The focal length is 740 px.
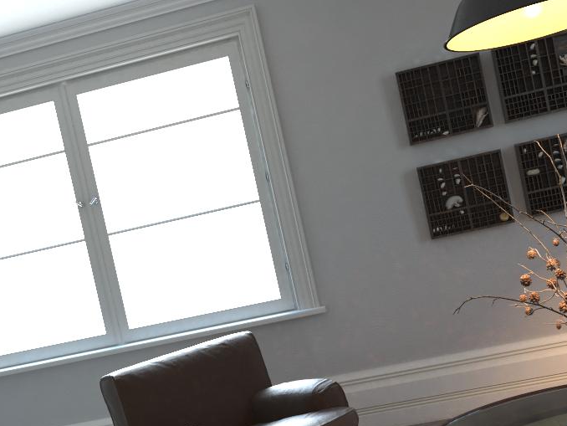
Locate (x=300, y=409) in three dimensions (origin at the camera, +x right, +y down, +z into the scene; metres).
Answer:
(0.08, 0.88, 3.29)

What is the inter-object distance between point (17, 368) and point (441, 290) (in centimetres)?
263

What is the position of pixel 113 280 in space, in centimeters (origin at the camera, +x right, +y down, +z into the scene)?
(-105, 42, 458)

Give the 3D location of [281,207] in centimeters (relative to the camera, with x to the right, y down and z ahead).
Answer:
(-1, -3, 434)

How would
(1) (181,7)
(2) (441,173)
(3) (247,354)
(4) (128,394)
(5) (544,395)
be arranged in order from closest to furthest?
1. (5) (544,395)
2. (4) (128,394)
3. (3) (247,354)
4. (2) (441,173)
5. (1) (181,7)

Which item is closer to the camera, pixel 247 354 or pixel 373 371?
pixel 247 354

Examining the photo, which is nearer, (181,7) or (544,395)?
(544,395)

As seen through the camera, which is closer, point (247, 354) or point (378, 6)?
point (247, 354)

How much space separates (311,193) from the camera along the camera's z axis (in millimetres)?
4327

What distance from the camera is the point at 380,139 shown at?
426cm

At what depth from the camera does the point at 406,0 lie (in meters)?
4.22

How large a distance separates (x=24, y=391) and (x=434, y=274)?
264cm

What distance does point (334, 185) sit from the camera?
431 centimetres

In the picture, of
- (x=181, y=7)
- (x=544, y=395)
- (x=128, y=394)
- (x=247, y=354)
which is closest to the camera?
(x=544, y=395)

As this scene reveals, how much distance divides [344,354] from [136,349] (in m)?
1.25

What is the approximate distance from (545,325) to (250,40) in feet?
7.70

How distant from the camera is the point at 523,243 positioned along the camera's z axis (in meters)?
4.13

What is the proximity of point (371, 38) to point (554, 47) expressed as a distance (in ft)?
3.28

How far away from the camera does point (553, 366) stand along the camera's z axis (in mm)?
4072

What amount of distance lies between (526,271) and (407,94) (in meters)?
1.20

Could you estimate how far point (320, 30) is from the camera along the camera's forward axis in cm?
431

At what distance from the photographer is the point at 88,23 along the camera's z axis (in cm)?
450

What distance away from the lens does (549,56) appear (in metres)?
4.08
